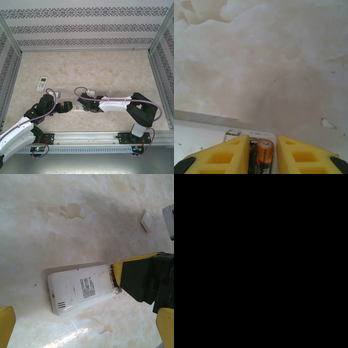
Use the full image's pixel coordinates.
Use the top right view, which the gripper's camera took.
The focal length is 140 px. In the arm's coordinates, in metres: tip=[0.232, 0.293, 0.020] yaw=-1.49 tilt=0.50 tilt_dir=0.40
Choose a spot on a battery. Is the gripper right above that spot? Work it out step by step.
Battery: pixel (264, 155)
Where the gripper would land: (263, 142)
Offset right in the picture ≈ 0.003 m
Offset up in the picture ≈ -0.005 m
Picture right, in the arm's axes = (cos(yaw), sin(yaw)) = (cos(-1.49), sin(-1.49)) = (0.081, -0.997)
Picture up, in the arm's axes = (-sin(yaw), cos(yaw)) = (0.997, 0.081)
Move = offset right * picture right + offset up * picture up = 0.003 * (0.081, -0.997) + (-0.005) * (0.997, 0.081) = (-0.005, -0.003) m
Target = tip + move = (0.232, 0.293) + (-0.005, -0.003) = (0.227, 0.290) m
Length of the move = sqrt((-0.005)^2 + (-0.003)^2) = 0.006 m
Lined up (within 0.02 m)? 0.006 < 0.02, so yes
